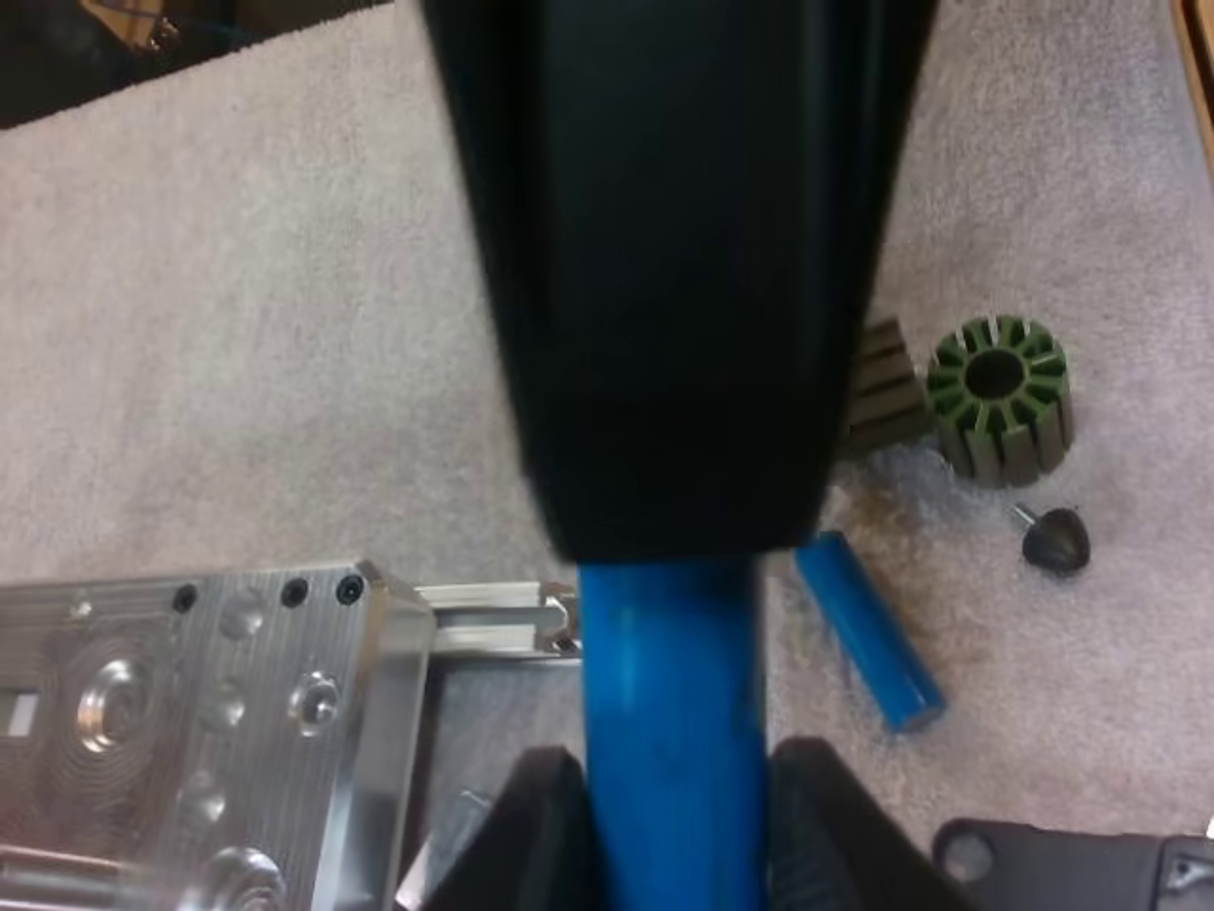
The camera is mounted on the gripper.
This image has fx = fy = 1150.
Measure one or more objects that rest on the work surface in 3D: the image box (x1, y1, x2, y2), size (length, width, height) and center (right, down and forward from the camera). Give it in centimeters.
1. black plastic part: [1022, 509, 1091, 575]; [1.8, 1.7, 1.5]; [13.5, 2.7, 34.5] cm
2. green motor stator: [928, 315, 1074, 488]; [4.3, 3.8, 3.9]; [12.3, -1.5, 35.7] cm

